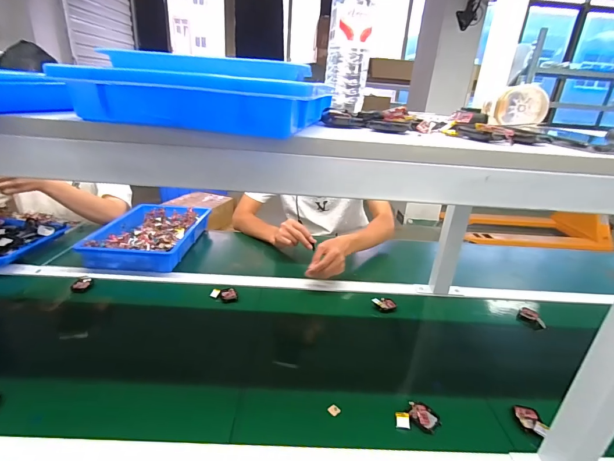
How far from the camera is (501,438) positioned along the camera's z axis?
1.597ft

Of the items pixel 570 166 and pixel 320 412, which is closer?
pixel 570 166

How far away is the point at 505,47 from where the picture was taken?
63.3 centimetres

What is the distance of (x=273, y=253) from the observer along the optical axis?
99.8 centimetres

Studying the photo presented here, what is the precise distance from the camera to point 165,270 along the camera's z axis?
2.649 ft

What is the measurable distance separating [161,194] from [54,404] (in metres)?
2.44

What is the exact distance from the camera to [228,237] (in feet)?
3.56

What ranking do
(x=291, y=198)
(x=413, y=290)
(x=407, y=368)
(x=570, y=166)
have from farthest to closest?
(x=291, y=198) → (x=407, y=368) → (x=413, y=290) → (x=570, y=166)

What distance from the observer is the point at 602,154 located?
325mm

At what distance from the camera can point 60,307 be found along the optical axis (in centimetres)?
102.1

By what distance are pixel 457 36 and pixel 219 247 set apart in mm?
2136

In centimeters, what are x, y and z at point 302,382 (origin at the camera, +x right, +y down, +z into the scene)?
(-1.6, 49.9, 109.8)

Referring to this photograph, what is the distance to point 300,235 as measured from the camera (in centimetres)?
89.5

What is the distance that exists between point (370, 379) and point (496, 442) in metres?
0.52

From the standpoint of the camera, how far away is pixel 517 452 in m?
0.47

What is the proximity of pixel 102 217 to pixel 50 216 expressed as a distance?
0.17 metres

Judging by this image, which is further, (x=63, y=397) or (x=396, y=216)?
(x=396, y=216)

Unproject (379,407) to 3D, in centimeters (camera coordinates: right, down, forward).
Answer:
(11.4, 27.5, 51.9)

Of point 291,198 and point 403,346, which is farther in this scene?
point 291,198

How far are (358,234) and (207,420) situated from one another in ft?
1.86

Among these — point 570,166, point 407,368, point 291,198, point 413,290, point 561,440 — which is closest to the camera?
point 570,166

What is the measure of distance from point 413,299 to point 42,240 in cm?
98.6

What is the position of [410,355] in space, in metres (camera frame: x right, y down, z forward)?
(0.284, 0.341, 0.912)
